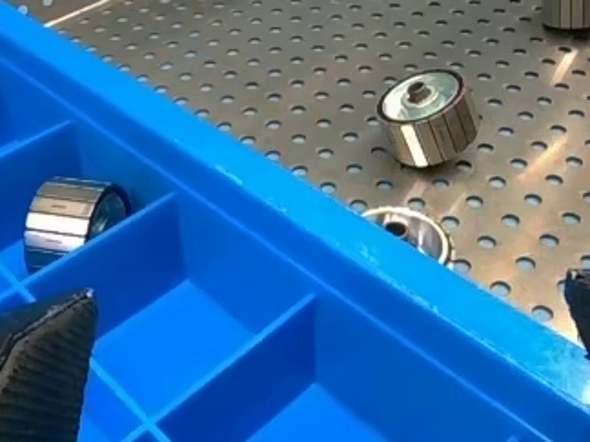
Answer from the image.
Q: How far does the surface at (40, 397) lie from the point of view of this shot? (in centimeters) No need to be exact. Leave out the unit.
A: 8
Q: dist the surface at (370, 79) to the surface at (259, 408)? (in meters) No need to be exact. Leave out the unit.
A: 0.20
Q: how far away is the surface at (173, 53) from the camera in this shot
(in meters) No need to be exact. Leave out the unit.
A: 0.36
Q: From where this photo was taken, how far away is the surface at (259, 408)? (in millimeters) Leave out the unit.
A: 182
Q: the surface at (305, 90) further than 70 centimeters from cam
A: no
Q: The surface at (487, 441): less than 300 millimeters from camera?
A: yes
